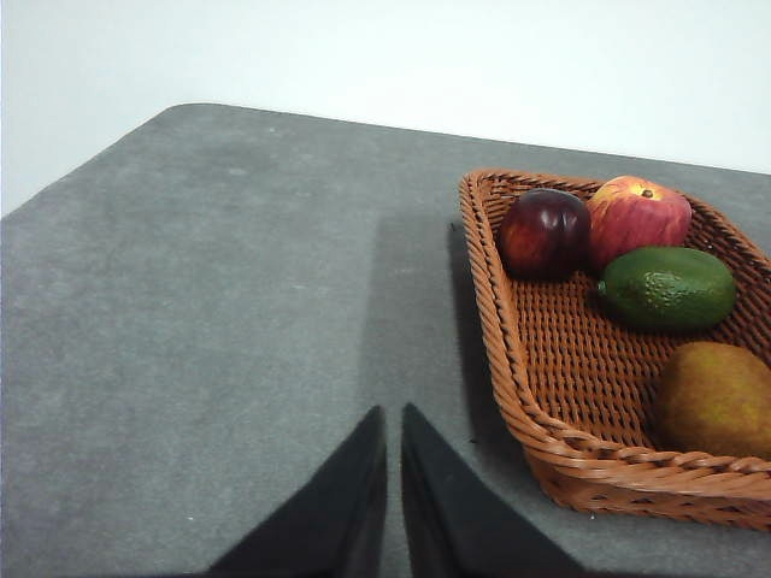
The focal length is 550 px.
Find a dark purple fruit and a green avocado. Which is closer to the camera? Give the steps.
Dark purple fruit: pixel (545, 233), depth ≈ 36.6 cm
Green avocado: pixel (665, 287), depth ≈ 32.8 cm
Compare the depths: 32.8 < 36.6
Closer: green avocado
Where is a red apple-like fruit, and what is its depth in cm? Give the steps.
Position in the image: (639, 216)
Edge pixels: (590, 230), (685, 200)
Span in pixels = √((685 - 590)² + (230 - 200)²) = 100 px
Real span ≈ 6.6 cm
Distance from the camera = focal length · real span / span in pixels = 550 · 6.6 / 100 = 36.3 cm
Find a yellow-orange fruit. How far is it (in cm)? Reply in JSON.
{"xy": [714, 399], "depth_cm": 24.6}
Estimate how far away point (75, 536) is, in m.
0.211
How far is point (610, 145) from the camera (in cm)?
72.2
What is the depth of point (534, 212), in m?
0.370
